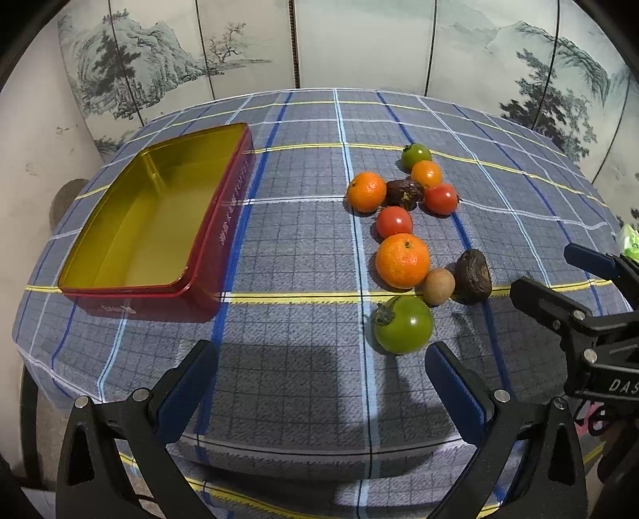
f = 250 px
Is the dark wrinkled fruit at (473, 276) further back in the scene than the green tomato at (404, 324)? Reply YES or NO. YES
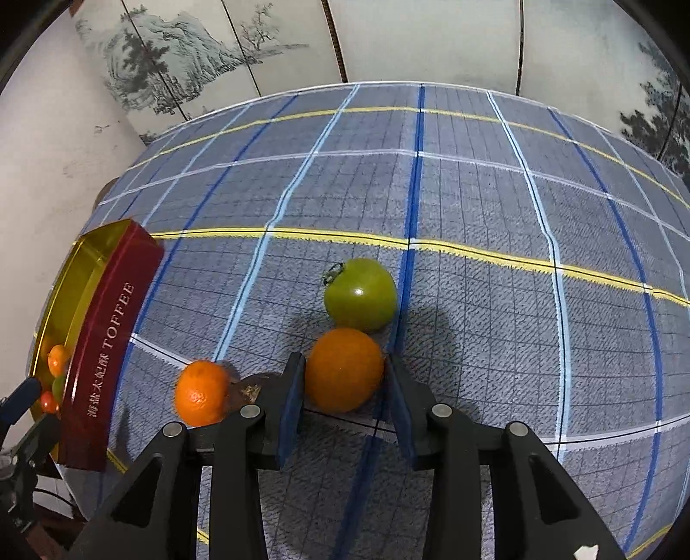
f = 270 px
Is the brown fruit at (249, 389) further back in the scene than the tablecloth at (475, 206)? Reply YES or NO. NO
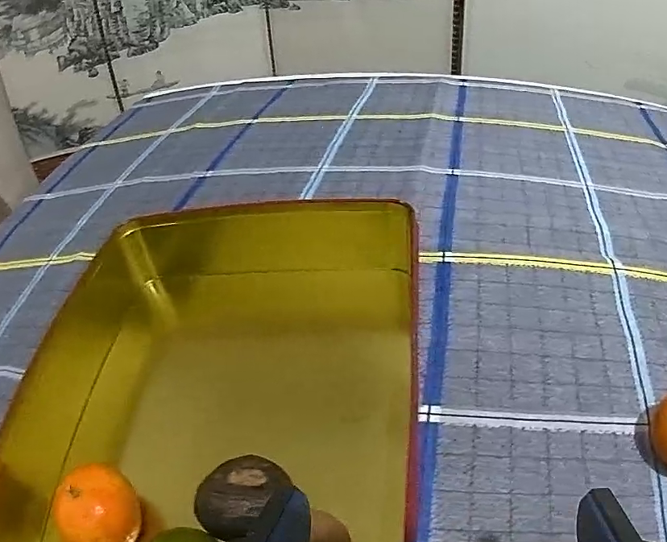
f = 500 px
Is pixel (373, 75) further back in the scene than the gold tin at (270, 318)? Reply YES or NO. YES
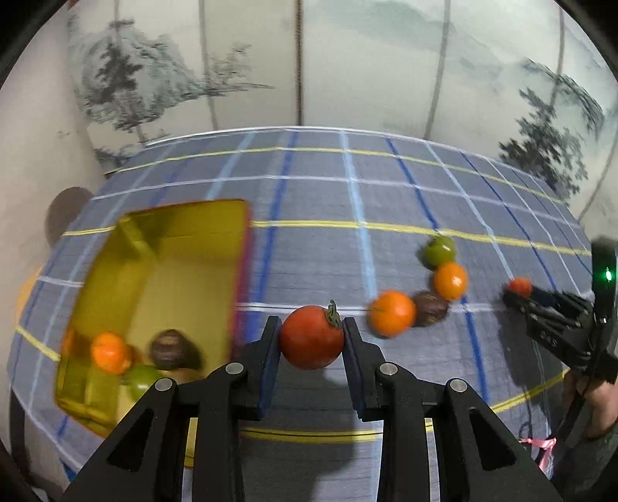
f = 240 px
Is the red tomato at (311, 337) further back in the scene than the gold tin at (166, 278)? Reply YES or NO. NO
